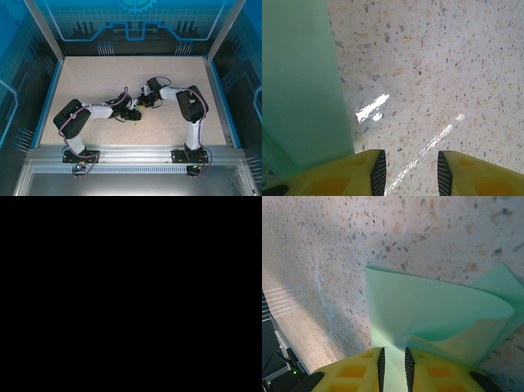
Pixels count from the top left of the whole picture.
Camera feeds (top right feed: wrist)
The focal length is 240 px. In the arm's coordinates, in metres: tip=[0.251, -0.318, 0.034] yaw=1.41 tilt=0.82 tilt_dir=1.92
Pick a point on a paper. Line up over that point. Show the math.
Paper: at (273, 48)
Going straight down, the gripper lands at: (375, 142)
Offset right in the image: about -0.040 m
Offset up in the image: about 0.043 m
Image right, in the arm's axes = (cos(yaw), sin(yaw)) = (cos(1.41), sin(1.41)) = (0.160, 0.987)
Image up, in the arm's axes = (-sin(yaw), cos(yaw)) = (-0.987, 0.160)
Move = offset right * image right + offset up * image up = -0.040 * (0.160, 0.987) + 0.043 * (-0.987, 0.160) = (-0.049, -0.033) m
New position = tip + move = (0.251, -0.318) + (-0.049, -0.033) = (0.202, -0.351) m
Length of the move = sqrt((-0.049)^2 + (-0.033)^2) = 0.059 m
Lined up to begin with (within 0.02 m)? 0.059 >= 0.02, so no
